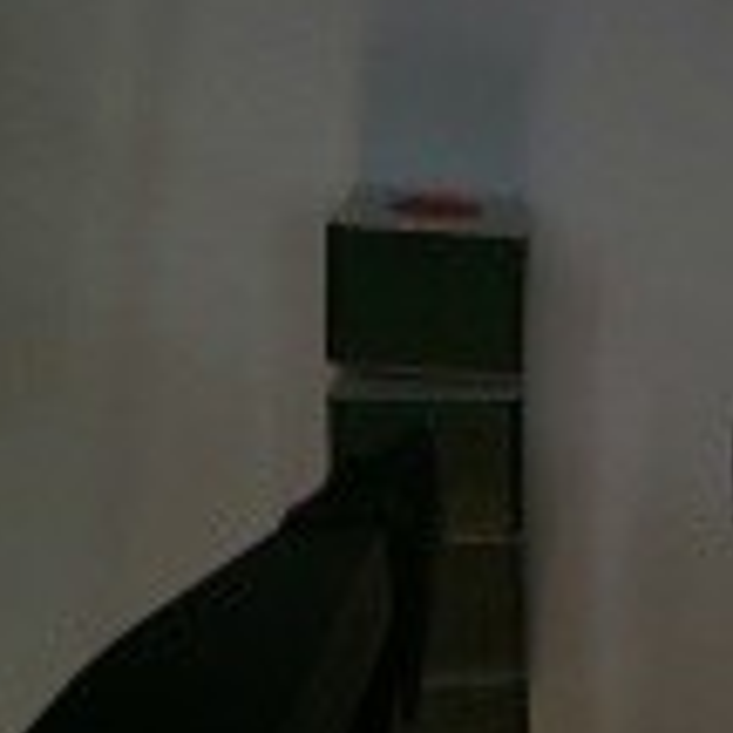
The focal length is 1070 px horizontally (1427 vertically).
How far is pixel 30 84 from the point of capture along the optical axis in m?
0.208

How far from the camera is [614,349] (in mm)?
199

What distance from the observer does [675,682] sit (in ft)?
0.679

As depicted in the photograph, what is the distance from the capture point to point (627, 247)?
0.642 ft

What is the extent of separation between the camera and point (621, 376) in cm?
19.9

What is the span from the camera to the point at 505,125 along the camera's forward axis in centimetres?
19.6

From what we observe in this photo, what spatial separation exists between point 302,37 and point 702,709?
0.411 ft

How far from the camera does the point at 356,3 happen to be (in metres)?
0.196

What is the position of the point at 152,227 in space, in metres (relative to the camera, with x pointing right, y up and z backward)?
(-0.039, 0.020, -0.209)

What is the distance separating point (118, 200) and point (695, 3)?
0.111 meters

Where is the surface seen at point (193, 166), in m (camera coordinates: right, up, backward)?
(-0.032, 0.028, -0.206)

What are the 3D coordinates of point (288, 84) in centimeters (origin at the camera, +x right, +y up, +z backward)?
(-1.4, 3.9, -20.0)

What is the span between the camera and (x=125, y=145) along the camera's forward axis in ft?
0.680

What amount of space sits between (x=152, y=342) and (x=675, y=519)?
10.4 cm

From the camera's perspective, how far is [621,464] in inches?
7.95
